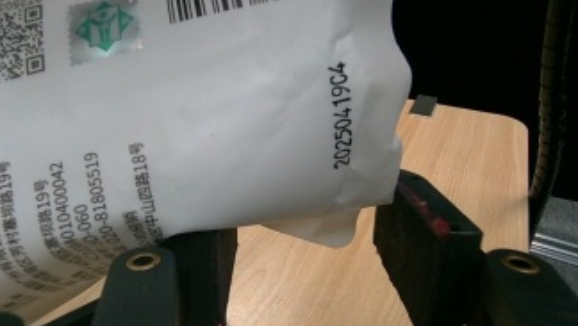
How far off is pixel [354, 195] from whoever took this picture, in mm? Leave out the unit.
83

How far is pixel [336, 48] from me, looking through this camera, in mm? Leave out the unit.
73

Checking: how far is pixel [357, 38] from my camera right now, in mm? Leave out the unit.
75

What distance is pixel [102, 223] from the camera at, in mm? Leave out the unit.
79

